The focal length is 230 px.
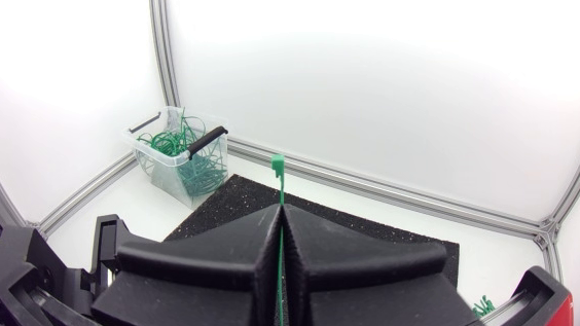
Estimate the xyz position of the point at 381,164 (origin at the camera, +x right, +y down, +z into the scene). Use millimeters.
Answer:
(227, 5, 554)

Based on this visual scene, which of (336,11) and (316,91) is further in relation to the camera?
(316,91)

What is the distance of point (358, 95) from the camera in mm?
489

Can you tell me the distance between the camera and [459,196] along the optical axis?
486 millimetres

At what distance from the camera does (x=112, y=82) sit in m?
0.540

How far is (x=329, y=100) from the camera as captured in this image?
530 millimetres

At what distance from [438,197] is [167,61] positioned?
36.38 inches

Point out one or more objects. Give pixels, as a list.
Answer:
- transparent bin (149, 151)

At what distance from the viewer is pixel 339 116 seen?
1.774 ft

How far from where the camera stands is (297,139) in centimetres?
63.2

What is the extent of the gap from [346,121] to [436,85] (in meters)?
0.231

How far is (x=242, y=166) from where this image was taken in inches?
26.66

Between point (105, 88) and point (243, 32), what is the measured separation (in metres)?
0.459

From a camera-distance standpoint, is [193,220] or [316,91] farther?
[316,91]

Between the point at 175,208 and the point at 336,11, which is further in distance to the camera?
the point at 175,208

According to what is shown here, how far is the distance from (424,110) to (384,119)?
96mm

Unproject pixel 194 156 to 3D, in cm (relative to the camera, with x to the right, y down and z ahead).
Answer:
(-20.3, -1.1, 47.2)

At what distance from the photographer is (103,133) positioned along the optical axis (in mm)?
561
